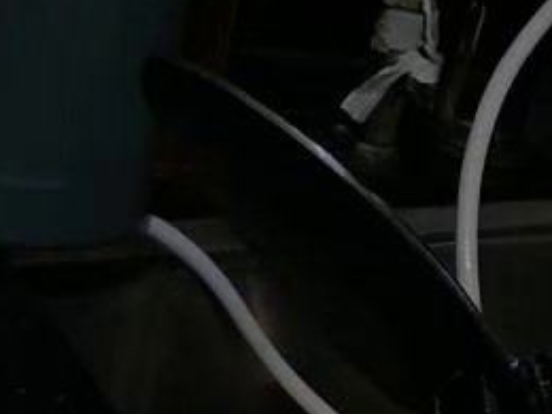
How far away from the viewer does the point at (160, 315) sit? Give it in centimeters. 44.8 cm
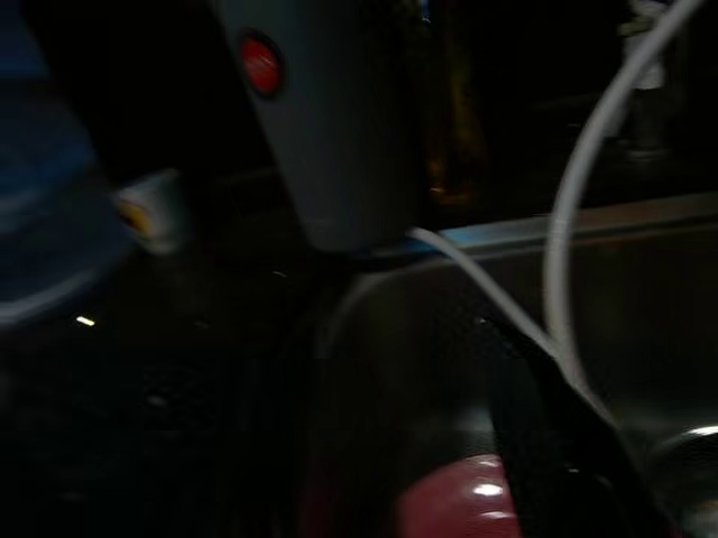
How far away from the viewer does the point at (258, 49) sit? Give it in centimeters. 32.4 cm
